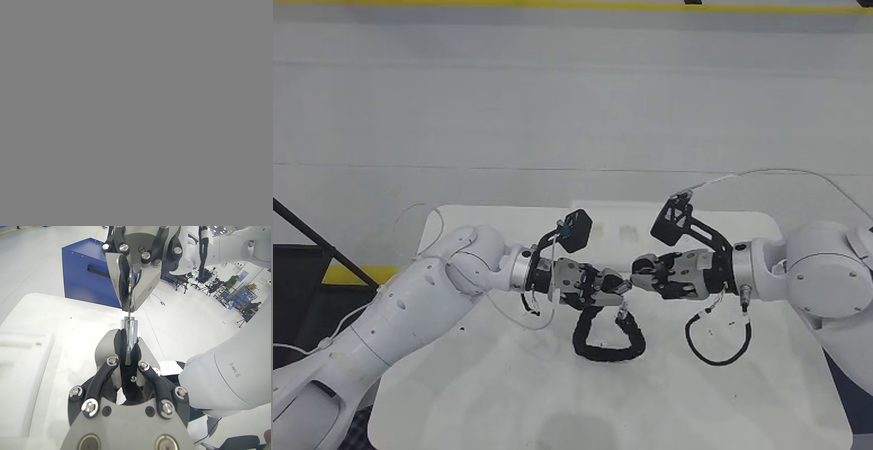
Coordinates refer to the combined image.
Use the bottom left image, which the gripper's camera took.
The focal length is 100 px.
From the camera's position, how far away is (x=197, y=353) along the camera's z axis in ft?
5.95

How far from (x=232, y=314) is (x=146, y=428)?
692.3 cm

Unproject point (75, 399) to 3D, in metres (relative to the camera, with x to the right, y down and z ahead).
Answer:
(-0.035, 0.038, 0.064)

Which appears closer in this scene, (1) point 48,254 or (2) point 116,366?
(2) point 116,366

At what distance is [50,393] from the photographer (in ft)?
0.91

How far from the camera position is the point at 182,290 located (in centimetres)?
417.3

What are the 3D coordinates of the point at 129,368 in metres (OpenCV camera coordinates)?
(0.000, 0.031, 0.111)

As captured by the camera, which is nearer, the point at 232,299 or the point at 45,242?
the point at 45,242

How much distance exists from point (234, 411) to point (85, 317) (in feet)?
2.27

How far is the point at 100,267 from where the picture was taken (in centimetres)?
53.4

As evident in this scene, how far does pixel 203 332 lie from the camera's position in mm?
2423

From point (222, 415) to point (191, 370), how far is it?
17.1cm

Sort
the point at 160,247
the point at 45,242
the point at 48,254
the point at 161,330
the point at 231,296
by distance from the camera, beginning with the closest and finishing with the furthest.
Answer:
1. the point at 160,247
2. the point at 161,330
3. the point at 48,254
4. the point at 45,242
5. the point at 231,296

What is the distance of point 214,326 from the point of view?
2918 millimetres

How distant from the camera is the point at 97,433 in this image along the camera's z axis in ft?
0.16

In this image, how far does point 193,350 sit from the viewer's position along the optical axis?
1.82 meters

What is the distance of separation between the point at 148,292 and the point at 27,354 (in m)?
0.40
